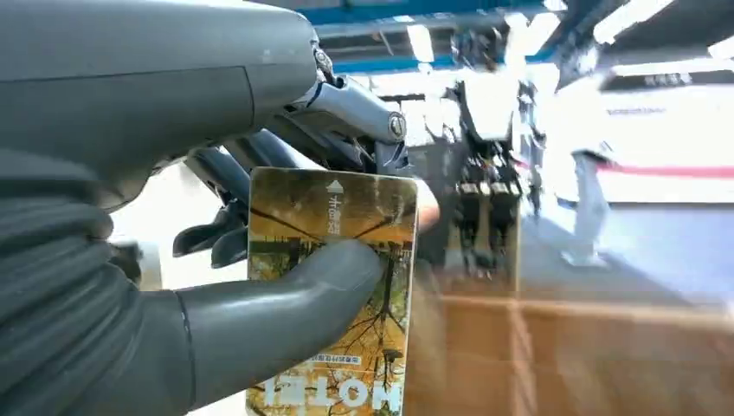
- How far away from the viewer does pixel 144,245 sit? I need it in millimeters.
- About 633 mm.
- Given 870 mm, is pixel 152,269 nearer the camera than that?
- Yes.
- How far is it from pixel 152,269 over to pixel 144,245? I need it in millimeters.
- About 45 mm.
